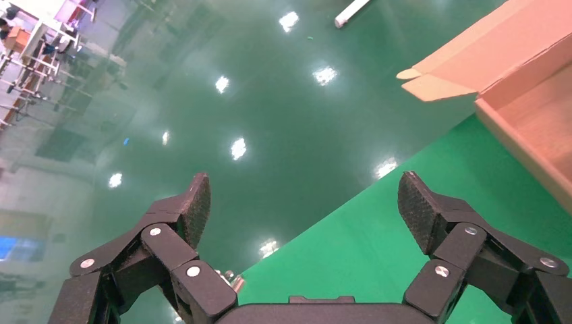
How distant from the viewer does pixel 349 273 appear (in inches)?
15.79

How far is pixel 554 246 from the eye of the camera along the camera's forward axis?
285 millimetres

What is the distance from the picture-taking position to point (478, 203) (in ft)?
1.09

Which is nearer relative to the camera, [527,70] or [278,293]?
[527,70]

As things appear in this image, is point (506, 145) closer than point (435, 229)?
No

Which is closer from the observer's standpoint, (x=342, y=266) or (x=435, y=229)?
(x=435, y=229)

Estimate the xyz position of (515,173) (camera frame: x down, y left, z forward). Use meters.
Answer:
(0.008, -0.252, 0.320)

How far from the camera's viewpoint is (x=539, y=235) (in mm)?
293

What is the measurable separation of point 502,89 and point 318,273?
0.33 meters

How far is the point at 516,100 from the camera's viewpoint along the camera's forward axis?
0.34 metres

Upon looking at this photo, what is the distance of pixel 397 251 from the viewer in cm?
37.2

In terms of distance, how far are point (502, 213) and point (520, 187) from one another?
33 mm

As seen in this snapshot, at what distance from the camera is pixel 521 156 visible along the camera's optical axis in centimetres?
30.0

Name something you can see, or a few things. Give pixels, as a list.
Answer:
- box (438, 86)

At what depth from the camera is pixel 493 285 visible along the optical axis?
0.10 metres

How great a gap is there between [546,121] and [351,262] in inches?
11.09

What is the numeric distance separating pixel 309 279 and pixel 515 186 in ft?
0.93

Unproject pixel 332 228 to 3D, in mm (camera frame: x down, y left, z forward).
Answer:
(94, -67, 437)
